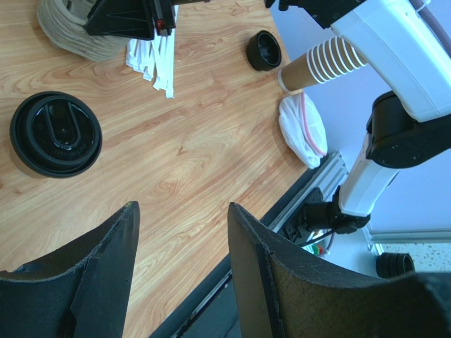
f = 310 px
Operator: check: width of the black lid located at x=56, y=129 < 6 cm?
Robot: no
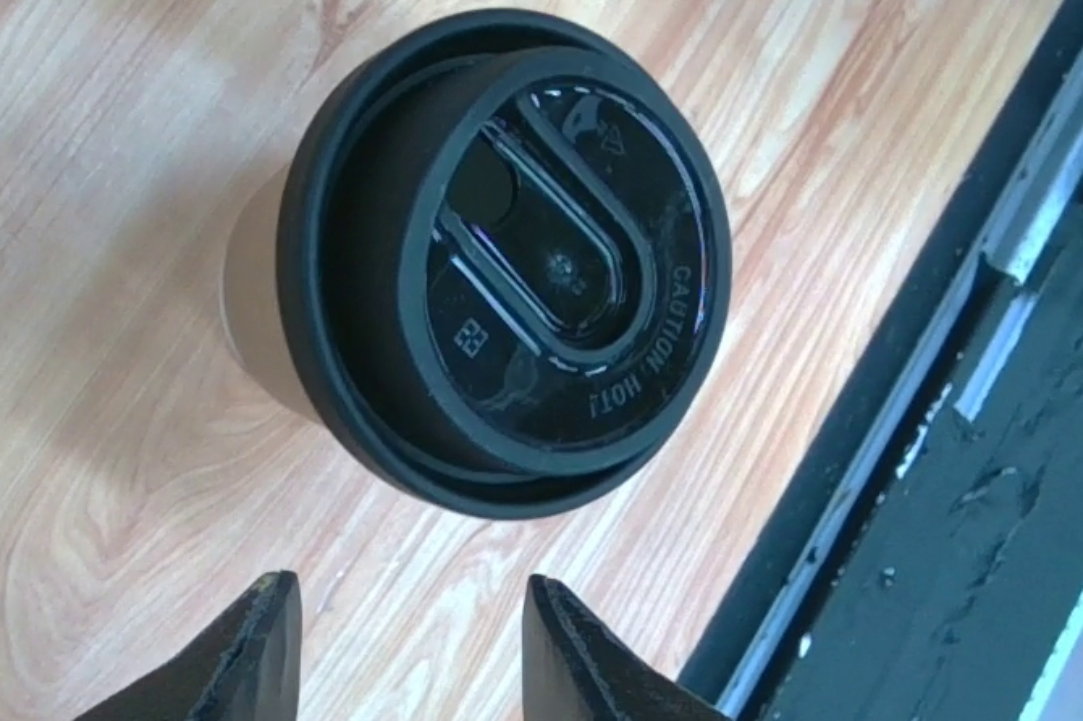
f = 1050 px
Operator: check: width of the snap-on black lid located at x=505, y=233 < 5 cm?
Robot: no
